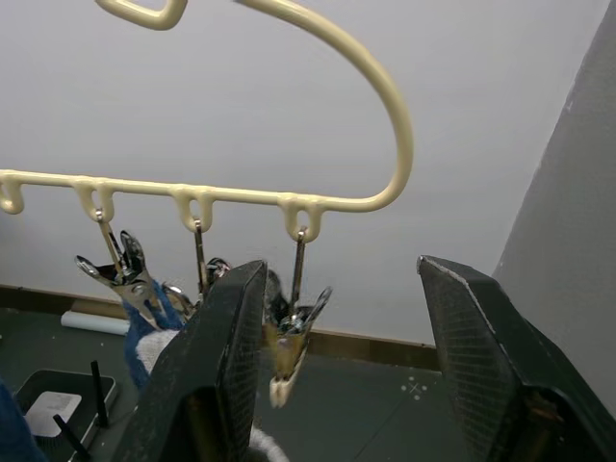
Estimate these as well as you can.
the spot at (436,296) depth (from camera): 3.8 inches
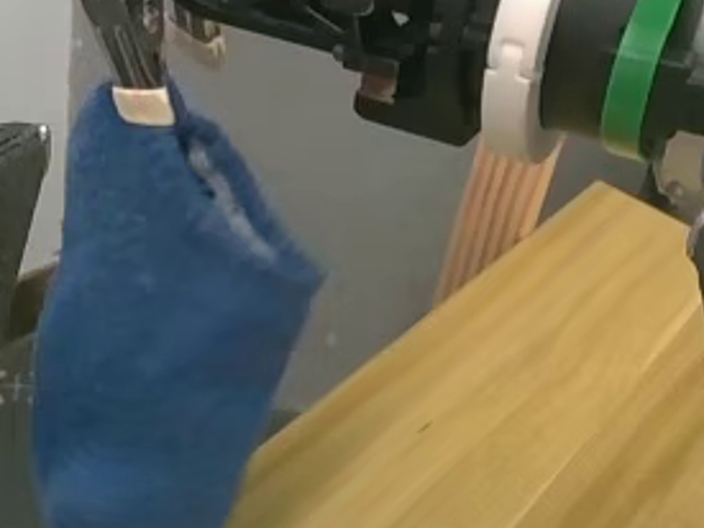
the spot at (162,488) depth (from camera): 12.0 inches
